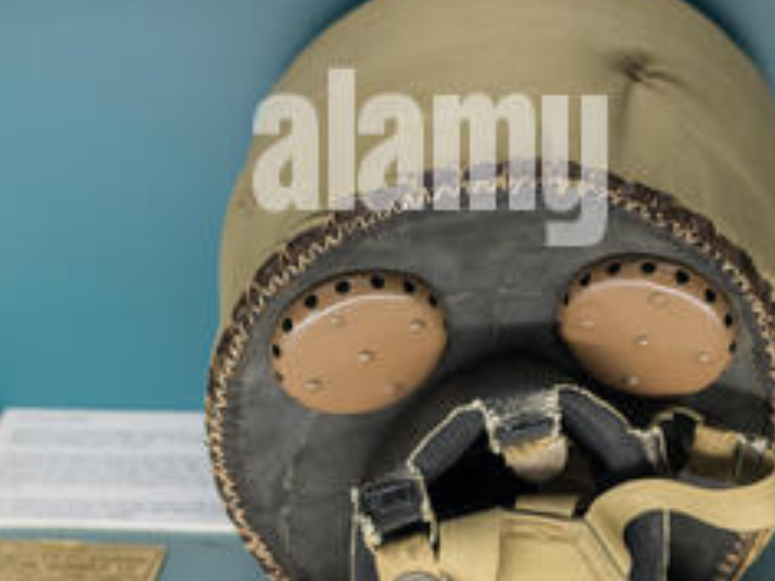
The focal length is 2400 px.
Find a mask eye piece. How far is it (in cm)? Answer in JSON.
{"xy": [359, 343], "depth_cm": 103.6}
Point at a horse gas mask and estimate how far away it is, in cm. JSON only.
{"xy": [523, 382], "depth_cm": 104.4}
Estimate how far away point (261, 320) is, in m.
1.039
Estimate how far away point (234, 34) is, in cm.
120.2
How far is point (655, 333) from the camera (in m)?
1.031
